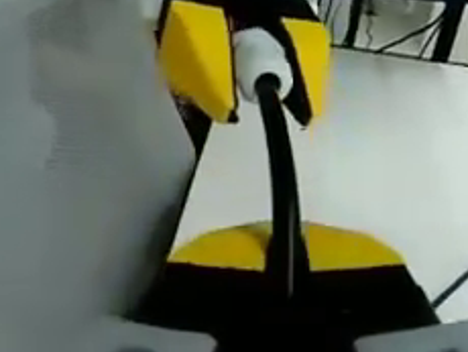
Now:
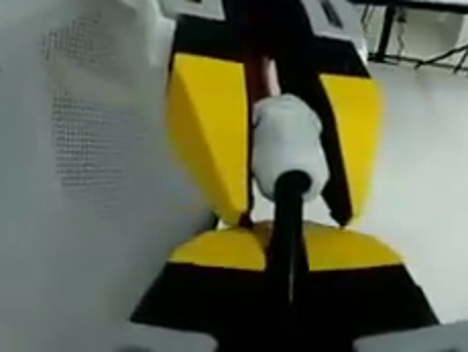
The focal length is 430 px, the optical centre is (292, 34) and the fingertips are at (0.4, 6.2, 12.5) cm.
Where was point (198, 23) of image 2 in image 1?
out of view
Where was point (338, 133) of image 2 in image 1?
[298, 60]
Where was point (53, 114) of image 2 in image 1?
[39, 91]
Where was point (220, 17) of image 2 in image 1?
out of view
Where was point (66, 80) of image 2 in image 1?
[50, 59]
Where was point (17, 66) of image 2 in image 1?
[7, 42]
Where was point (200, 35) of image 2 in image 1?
out of view
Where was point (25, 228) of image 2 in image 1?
[16, 196]
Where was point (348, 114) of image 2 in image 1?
[305, 48]
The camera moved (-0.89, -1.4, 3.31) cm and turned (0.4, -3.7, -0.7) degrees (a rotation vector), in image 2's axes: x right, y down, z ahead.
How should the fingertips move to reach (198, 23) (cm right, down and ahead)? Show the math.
Same point in image 1: out of view, so can't triangulate
Estimated depth ≈ 14.7 cm
Right of the camera = (x - centre x) · depth / focal length = (198 - 292) · 14.7 / 430 = -3.2 cm
Down from the camera = (y - centre y) · depth / focal length = (23 - 34) · 14.7 / 430 = -0.4 cm
From the fingertips = (right, down, depth) - fingertips = (-3.2, -0.4, 14.7) - (0.4, 6.2, 12.5) = (-3.6, -6.6, 2.2) cm
Between the fingers? no
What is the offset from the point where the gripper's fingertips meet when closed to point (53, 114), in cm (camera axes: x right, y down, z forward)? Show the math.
Same point in image 1: (39, 91)
Lens distortion: too large to triangulate
Estimated depth ≈ 24.0 cm
Right of the camera ≈ -15.2 cm
Down from the camera ≈ 5.1 cm
From the fingertips = (right, down, depth) - fingertips = (-15.2, 5.1, 24.0) - (0.4, 6.2, 12.5) = (-15.6, -1.1, 11.5) cm
Between the fingers? no
